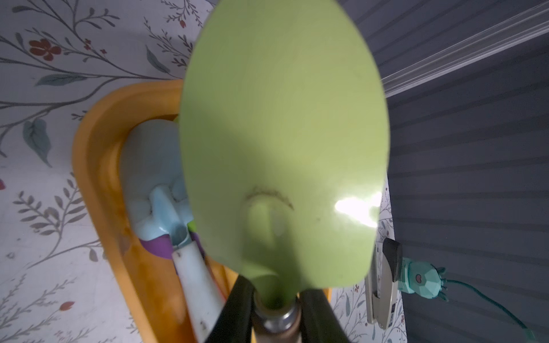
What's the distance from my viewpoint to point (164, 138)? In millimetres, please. Roughly 154 millimetres.
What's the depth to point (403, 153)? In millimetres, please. I'd estimate 512 millimetres.
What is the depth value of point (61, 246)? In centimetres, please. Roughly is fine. The camera is 14 centimetres from point (61, 246).
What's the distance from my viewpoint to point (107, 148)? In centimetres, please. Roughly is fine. Maybe 15 centimetres.
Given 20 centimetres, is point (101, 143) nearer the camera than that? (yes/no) Yes
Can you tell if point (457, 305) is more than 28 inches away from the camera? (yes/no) No
